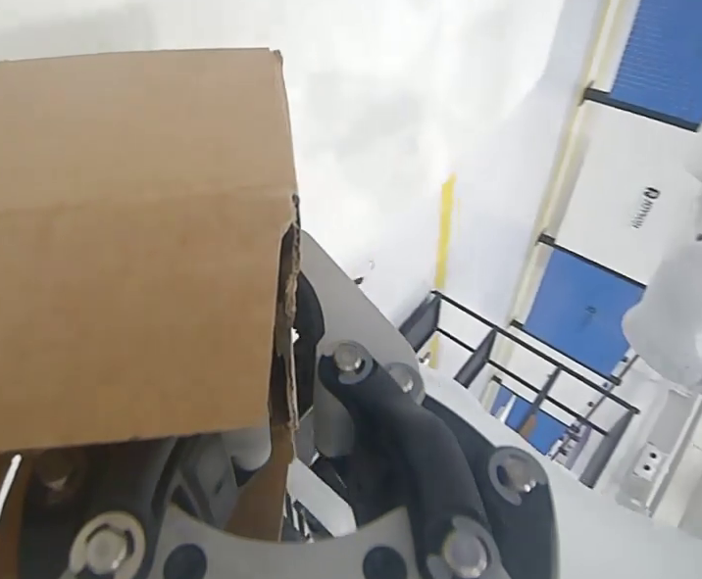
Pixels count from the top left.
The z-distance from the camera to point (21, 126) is 8cm.
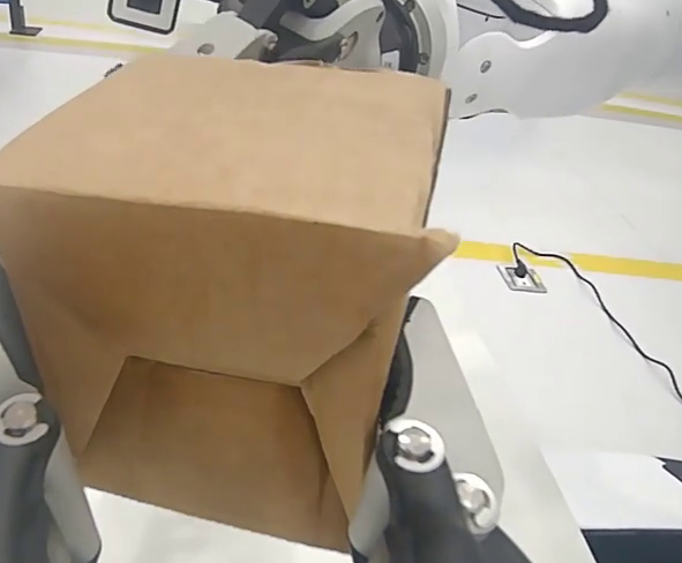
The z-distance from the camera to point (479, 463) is 10cm.
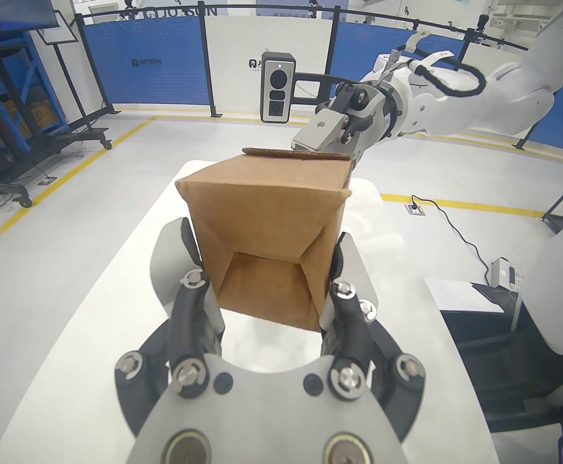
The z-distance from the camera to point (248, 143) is 225cm.
